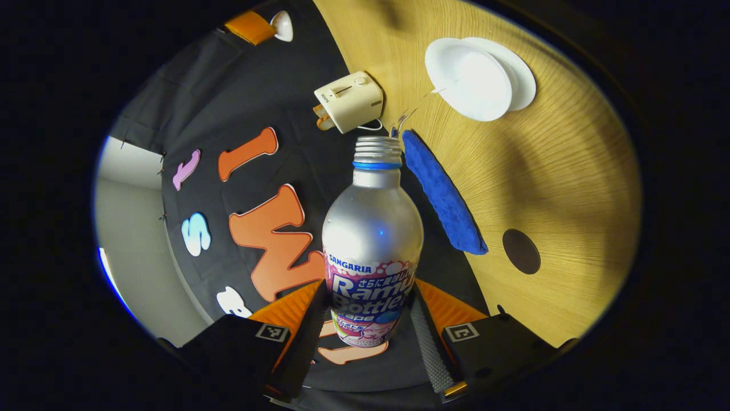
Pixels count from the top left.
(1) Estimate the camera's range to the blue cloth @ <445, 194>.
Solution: 38.4 cm
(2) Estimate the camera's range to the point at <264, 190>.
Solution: 52.5 cm
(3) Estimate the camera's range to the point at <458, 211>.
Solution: 36.5 cm
